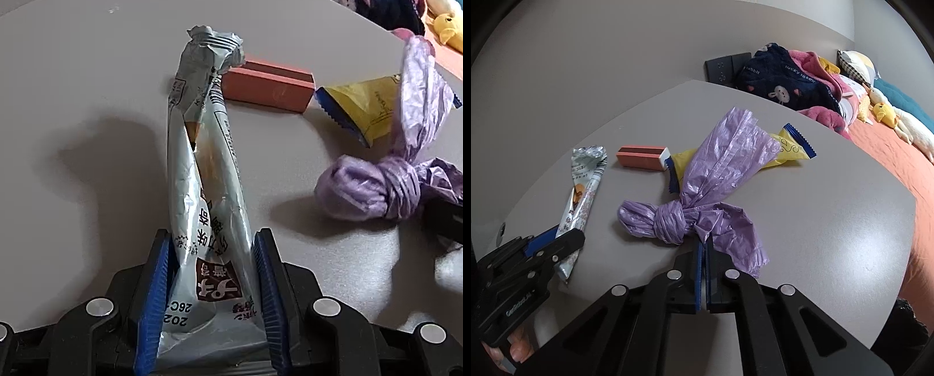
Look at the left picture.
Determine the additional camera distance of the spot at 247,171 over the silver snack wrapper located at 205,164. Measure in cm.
4.6 cm
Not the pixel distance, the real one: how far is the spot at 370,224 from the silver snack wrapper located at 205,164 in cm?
9.7 cm
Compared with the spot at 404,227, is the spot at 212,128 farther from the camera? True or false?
False
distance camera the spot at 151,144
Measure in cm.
17.0 cm
